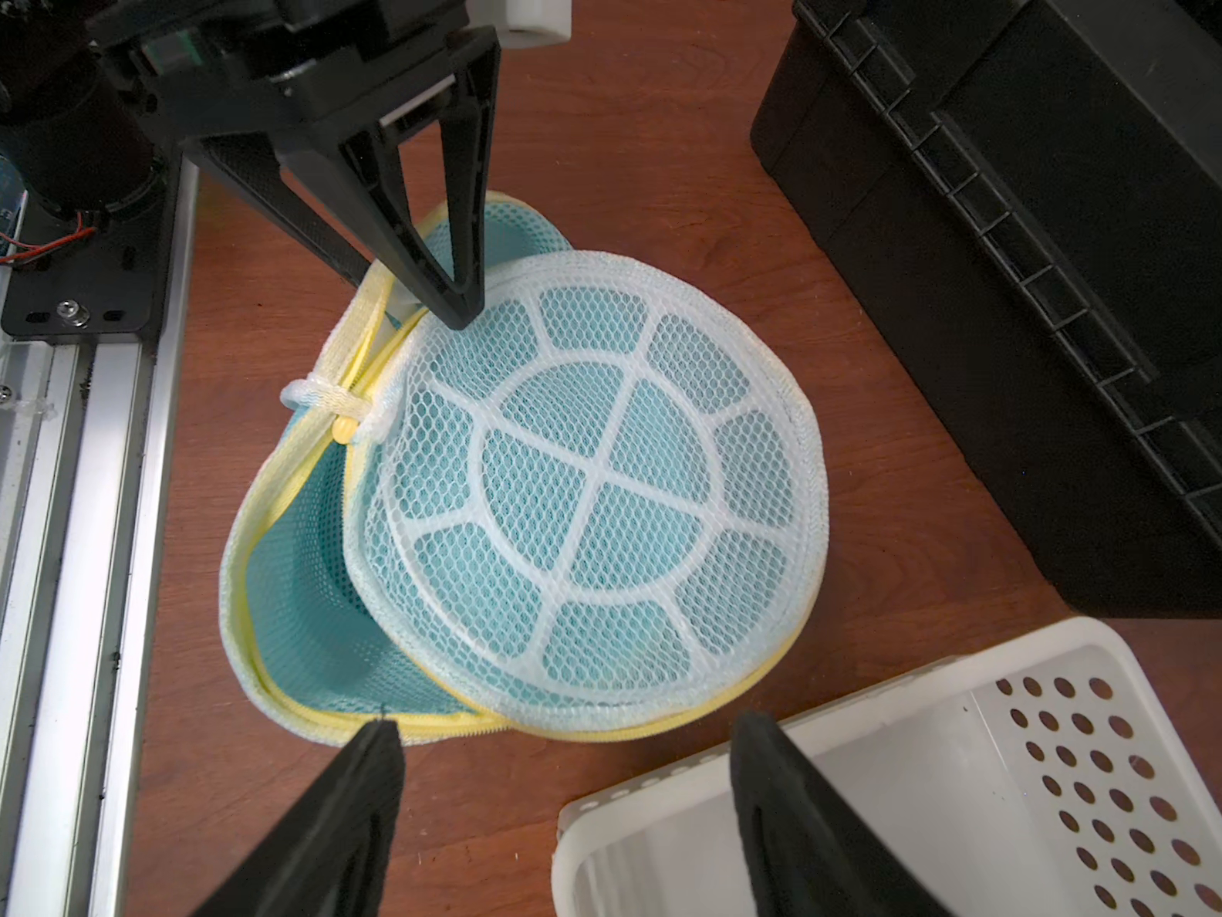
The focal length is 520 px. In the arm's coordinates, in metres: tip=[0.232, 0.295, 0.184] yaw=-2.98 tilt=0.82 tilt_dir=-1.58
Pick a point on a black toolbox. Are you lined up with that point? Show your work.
Black toolbox: at (1055, 175)
Spot straight below the gripper: (532, 712)
Gap right in the picture ≈ 0.242 m
Gap up in the picture ≈ 0.218 m
Picture right, in the arm's axes = (cos(yaw), sin(yaw)) = (cos(-2.98), sin(-2.98)) = (-0.987, -0.161)
Picture up, in the arm's axes = (-sin(yaw), cos(yaw)) = (0.161, -0.987)
Move = gap right * picture right + gap up * picture up = 0.242 * (-0.987, -0.161) + 0.218 * (0.161, -0.987) = (-0.204, -0.254) m
New position = tip + move = (0.232, 0.295) + (-0.204, -0.254) = (0.028, 0.041) m
Distance to move = sqrt((-0.204)^2 + (-0.254)^2) = 0.326 m
Lined up (within 0.02 m)? 0.326 >= 0.02, so no
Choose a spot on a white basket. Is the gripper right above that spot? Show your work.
White basket: at (1014, 831)
Spot straight below the gripper: (532, 712)
Gap right in the picture ≈ 0.263 m
Gap up in the picture ≈ -0.063 m
Picture right, in the arm's axes = (cos(yaw), sin(yaw)) = (cos(-2.98), sin(-2.98)) = (-0.987, -0.161)
Picture up, in the arm's axes = (-sin(yaw), cos(yaw)) = (0.161, -0.987)
Move = gap right * picture right + gap up * picture up = 0.263 * (-0.987, -0.161) + (-0.063) * (0.161, -0.987) = (-0.270, 0.020) m
New position = tip + move = (0.232, 0.295) + (-0.270, 0.020) = (-0.038, 0.315) m
Distance to move = sqrt((-0.270)^2 + 0.020^2) = 0.271 m
Lined up (within 0.02 m)? 0.271 >= 0.02, so no
